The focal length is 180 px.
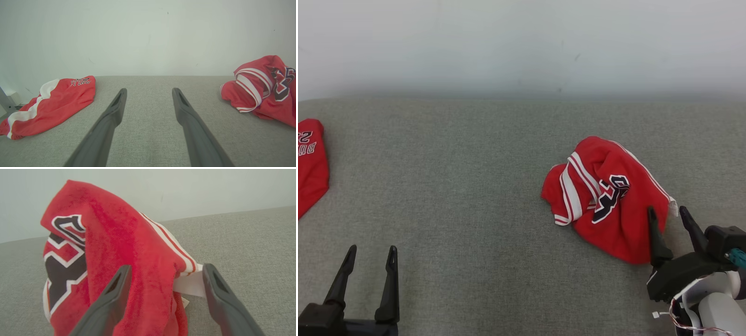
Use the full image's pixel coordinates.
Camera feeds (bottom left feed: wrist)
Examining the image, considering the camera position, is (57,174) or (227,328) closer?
(227,328)

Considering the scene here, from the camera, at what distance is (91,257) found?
132 millimetres

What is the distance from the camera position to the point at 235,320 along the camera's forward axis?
0.220 ft

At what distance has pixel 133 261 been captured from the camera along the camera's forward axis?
13.1cm

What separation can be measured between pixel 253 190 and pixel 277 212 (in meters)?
0.174

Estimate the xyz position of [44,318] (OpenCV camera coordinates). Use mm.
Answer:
(-129, 83, 234)

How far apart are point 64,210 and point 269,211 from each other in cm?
36.2

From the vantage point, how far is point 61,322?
0.142 m

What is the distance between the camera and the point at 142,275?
12.0 centimetres

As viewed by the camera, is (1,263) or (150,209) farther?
(150,209)

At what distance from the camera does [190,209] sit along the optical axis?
529 mm

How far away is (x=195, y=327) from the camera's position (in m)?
0.165

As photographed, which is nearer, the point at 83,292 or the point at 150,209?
the point at 83,292

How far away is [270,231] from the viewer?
10.14 inches

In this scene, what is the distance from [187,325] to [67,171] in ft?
1.841

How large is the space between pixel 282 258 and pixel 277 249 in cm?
1.9

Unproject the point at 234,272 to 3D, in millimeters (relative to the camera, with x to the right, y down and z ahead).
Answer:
(107, 24, 207)
